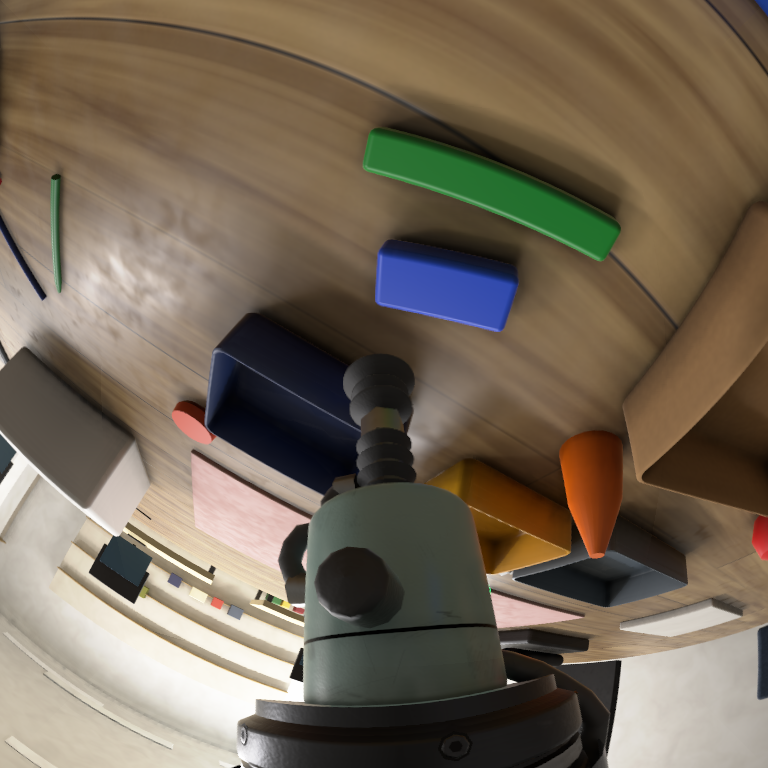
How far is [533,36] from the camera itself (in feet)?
0.288

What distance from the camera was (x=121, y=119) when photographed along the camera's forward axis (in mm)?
146

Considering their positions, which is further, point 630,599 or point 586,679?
point 586,679

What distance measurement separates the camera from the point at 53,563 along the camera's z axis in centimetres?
349.1

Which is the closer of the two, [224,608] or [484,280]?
[484,280]

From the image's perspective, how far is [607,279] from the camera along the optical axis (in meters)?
0.154

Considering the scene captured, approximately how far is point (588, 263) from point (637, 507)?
10.34 inches

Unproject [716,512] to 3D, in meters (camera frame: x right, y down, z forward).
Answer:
(0.356, 0.138, 0.250)

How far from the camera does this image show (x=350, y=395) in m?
0.125

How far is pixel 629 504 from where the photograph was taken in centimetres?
27.6

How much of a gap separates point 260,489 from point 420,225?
41.6cm

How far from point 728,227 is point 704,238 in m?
0.017

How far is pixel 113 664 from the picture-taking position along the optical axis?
315.9 centimetres

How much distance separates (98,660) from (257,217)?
6730 millimetres

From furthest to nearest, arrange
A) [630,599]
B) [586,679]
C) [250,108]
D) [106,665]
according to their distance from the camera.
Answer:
[106,665] → [586,679] → [630,599] → [250,108]

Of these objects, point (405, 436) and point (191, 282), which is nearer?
point (405, 436)

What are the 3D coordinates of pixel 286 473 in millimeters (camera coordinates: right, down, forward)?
(-86, 79, 302)

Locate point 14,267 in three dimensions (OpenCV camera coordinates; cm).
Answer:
(-51.9, -16.4, 29.4)

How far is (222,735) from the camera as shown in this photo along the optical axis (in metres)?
3.269

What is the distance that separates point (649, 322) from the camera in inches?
6.31

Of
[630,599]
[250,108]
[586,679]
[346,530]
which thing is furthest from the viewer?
[586,679]

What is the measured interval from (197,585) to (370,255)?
228.85 inches

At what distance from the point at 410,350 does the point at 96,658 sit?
672.6 centimetres
